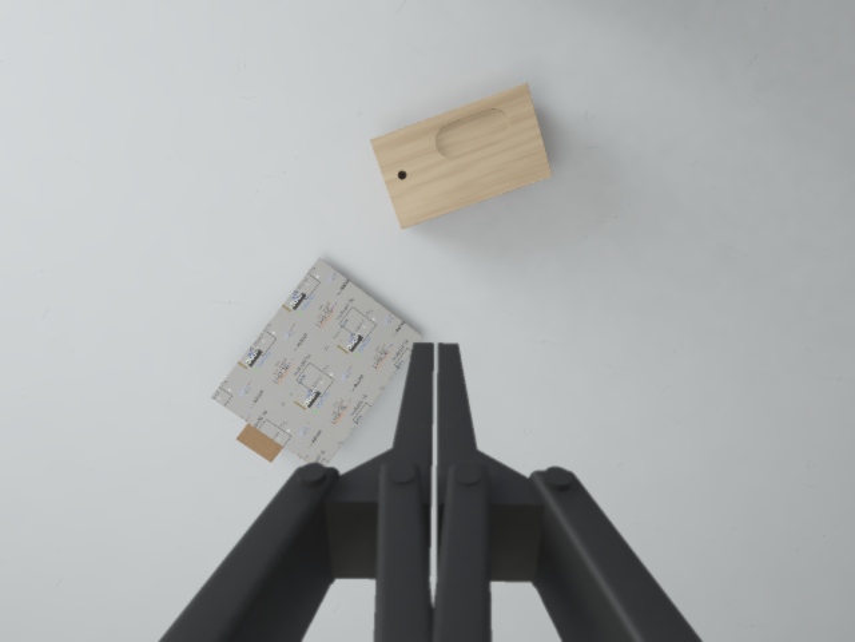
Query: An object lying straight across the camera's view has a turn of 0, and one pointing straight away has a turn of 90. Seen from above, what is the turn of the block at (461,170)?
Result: 19°
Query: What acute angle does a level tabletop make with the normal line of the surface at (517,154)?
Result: 90°
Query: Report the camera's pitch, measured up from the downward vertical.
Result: 14°
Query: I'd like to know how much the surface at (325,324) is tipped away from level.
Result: 13°
